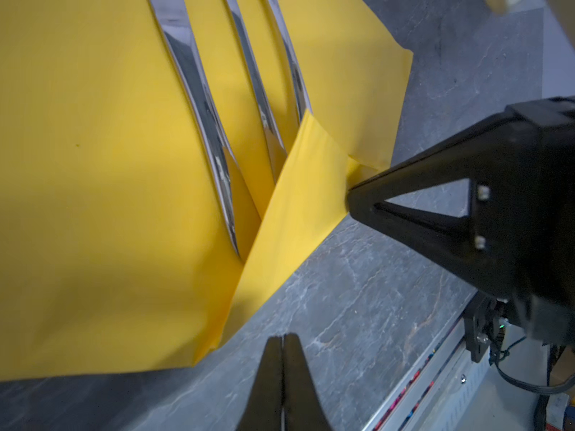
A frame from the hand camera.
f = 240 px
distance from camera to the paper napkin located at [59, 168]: 2.9 in.
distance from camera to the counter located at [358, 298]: 6.7 in.
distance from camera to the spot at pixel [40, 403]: 3.0 in.
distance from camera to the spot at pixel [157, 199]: 3.6 in.
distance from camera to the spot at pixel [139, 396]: 3.7 in.
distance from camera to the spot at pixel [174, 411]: 4.0 in.
